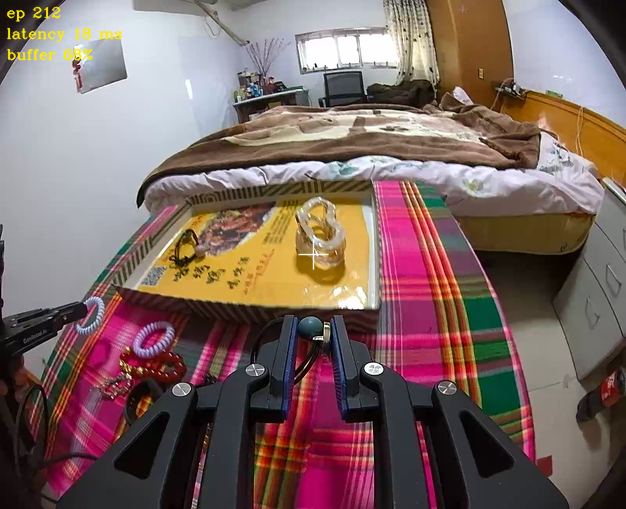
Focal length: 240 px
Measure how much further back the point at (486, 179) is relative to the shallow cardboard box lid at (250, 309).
12.9 in
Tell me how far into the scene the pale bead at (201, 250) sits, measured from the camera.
11.5 in
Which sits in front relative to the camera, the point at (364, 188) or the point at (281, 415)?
The point at (281, 415)
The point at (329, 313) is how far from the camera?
6.9 in
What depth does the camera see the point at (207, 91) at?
67.2 in
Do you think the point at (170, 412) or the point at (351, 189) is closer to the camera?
The point at (170, 412)
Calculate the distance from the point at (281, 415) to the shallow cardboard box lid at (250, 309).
5.2 in
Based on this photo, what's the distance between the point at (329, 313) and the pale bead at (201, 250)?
8.0 in
